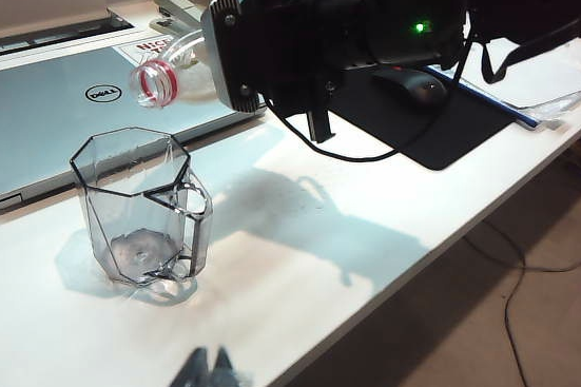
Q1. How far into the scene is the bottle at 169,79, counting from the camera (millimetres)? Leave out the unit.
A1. 340

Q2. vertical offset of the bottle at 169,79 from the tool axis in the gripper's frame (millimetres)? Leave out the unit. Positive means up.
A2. -26

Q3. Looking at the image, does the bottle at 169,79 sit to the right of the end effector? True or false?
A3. false

